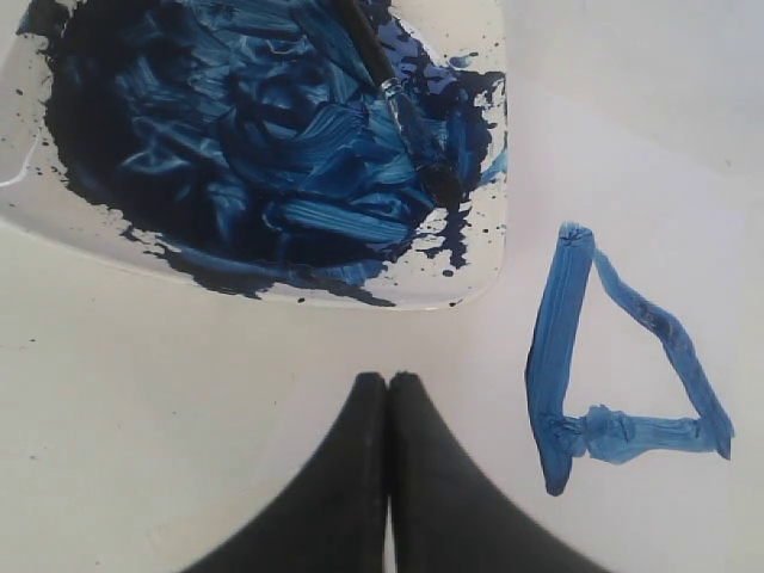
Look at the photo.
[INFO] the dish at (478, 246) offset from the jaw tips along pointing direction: 17 centimeters.
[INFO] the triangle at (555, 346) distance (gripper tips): 20 centimeters.
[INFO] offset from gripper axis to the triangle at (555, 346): 9 centimeters to the right / 7 centimeters down.
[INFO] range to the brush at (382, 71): 32 centimeters.
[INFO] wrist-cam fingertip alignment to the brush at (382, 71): 0 centimeters to the left / 6 centimeters up.
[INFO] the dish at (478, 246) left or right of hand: Right.
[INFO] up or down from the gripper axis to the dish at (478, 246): Down.
